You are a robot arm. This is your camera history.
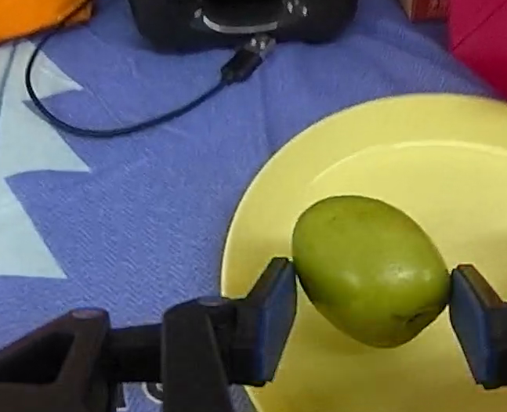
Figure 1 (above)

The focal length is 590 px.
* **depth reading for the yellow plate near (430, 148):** 24.6 cm
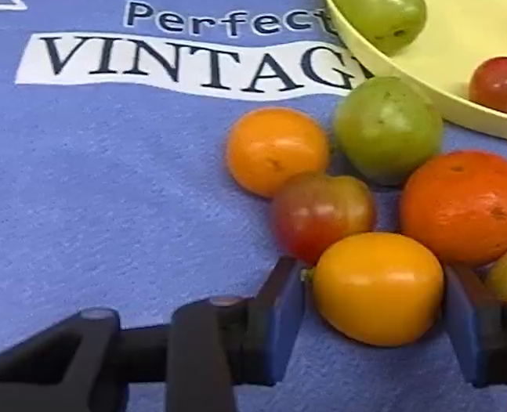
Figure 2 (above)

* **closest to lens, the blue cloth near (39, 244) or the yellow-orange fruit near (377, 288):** the yellow-orange fruit
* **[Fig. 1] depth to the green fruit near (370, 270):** 14.1 cm
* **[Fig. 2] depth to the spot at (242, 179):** 19.3 cm
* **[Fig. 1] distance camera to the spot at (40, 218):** 23.0 cm
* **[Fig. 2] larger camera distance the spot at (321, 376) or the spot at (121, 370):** the spot at (321, 376)
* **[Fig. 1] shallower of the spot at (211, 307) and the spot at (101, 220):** the spot at (211, 307)
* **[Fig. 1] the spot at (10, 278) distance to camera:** 21.1 cm
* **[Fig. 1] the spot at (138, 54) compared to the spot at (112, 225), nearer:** the spot at (112, 225)
